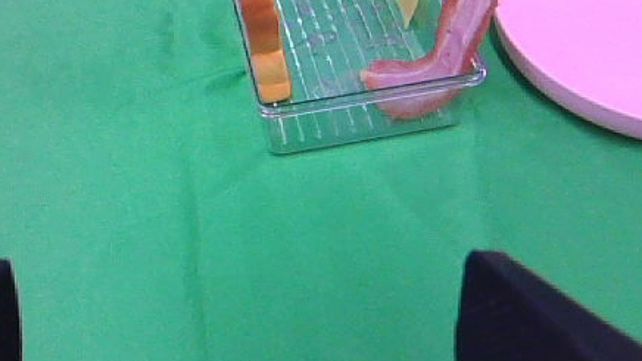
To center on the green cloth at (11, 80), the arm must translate left.
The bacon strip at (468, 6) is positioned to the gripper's right.
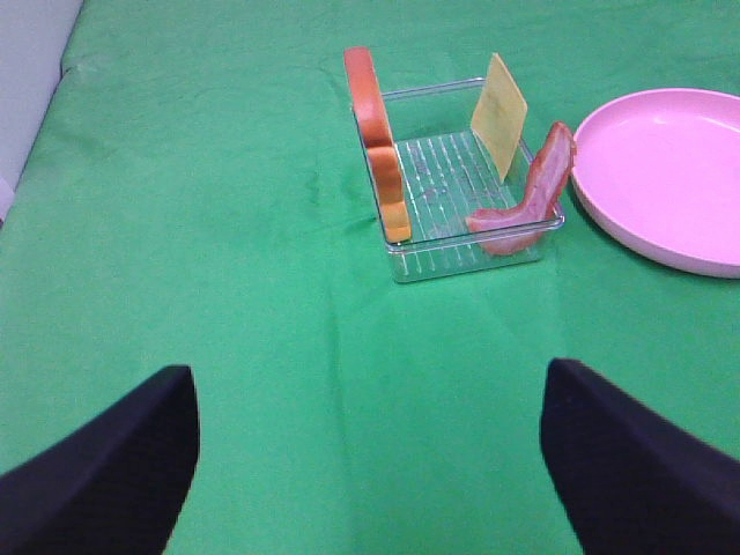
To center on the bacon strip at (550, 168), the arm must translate right.
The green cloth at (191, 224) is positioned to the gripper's left.
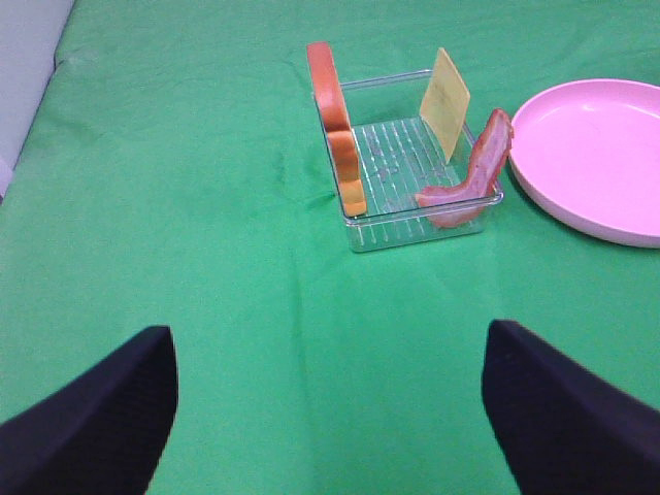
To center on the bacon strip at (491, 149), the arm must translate right.
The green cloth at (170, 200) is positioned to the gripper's left.
